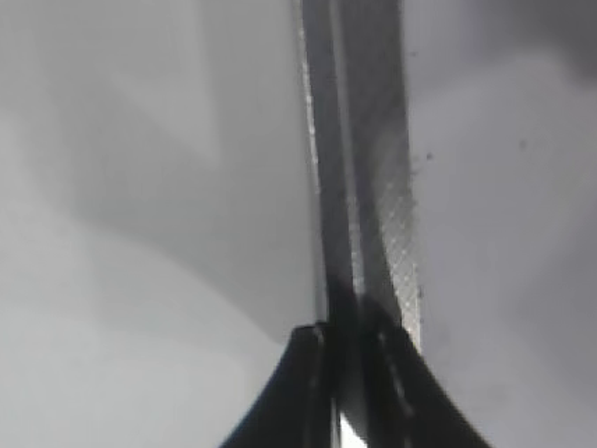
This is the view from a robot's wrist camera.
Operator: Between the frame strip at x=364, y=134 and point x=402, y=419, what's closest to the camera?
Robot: point x=402, y=419
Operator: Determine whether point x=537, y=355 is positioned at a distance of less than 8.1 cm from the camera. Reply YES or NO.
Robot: NO
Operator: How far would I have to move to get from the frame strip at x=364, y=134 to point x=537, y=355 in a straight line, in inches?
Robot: 2.6 in
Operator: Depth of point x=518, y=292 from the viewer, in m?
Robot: 0.149 m
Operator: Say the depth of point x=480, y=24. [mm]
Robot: 130 mm
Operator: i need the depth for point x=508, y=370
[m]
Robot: 0.154 m
